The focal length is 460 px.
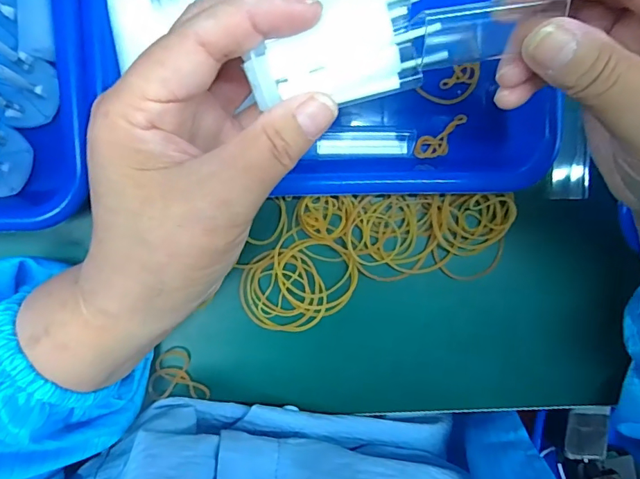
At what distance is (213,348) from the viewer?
0.28 meters

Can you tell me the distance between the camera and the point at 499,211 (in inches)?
10.80

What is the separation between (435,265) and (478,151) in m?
0.07

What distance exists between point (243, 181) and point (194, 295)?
0.05m

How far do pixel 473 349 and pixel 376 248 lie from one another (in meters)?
0.10

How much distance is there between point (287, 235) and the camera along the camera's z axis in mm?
266

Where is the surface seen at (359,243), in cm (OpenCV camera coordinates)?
(2.3, 0.3, 26.9)

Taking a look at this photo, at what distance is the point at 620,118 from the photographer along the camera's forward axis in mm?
161

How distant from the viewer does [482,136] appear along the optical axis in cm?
26.2

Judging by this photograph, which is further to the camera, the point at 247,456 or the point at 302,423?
the point at 302,423

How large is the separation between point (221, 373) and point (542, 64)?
9.01 inches

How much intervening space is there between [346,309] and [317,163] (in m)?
0.09

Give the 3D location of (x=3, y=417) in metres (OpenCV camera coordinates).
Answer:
(-0.126, 0.071, 0.183)

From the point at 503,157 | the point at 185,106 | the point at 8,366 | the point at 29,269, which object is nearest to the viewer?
the point at 185,106

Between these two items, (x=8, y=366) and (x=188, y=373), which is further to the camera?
(x=188, y=373)

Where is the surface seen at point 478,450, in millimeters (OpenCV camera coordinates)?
(92, 123, 265)

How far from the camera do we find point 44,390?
190 millimetres

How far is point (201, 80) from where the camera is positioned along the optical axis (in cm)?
16.0

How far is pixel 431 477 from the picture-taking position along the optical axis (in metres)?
0.23

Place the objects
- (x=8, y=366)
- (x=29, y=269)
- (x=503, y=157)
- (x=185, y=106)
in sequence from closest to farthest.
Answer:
(x=185, y=106), (x=8, y=366), (x=29, y=269), (x=503, y=157)

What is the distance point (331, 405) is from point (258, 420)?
0.05 m

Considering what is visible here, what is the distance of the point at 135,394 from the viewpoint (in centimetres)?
24.1

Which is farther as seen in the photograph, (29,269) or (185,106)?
(29,269)
